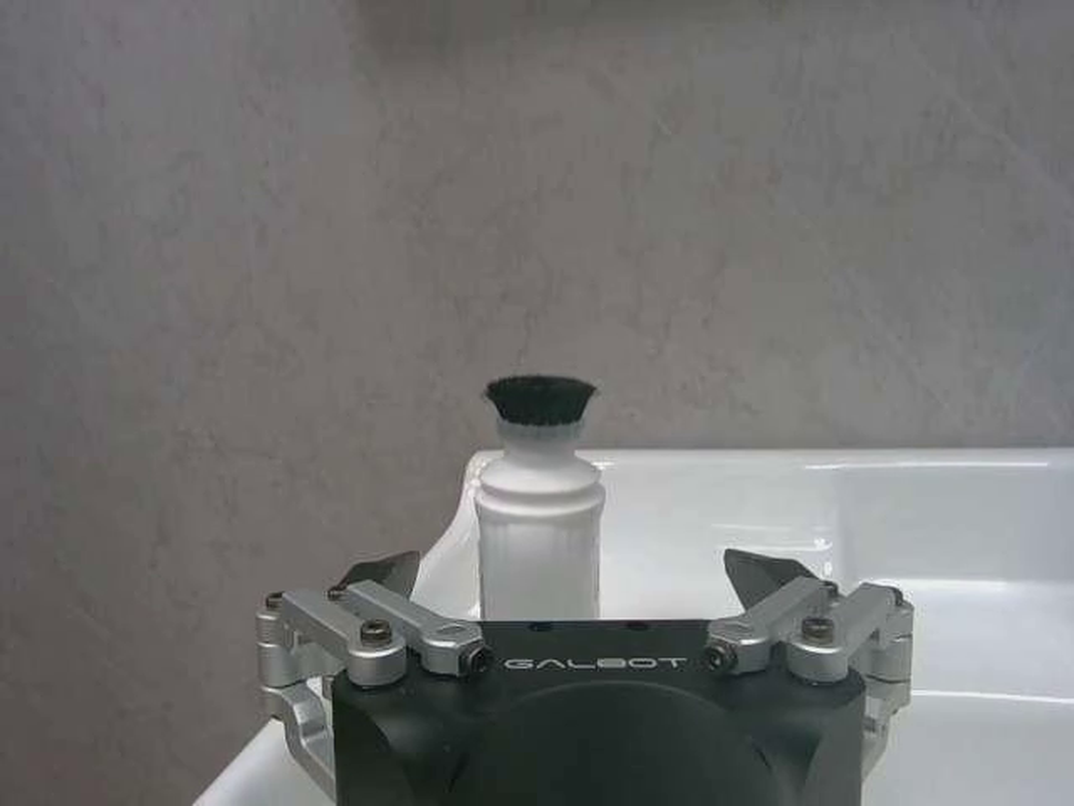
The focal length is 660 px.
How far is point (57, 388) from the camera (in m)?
0.496
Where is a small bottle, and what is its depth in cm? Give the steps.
Location: (539, 494)
Endpoints: (477, 498), (604, 498)
Size in pixels = 604 − 477 = 127 px
Physical size ≈ 3.7 cm
Depth = focal length × physical size / size in pixels = 660 × 3.7 / 127 = 19.2 cm
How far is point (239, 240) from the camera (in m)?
0.435
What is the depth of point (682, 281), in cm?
37.4
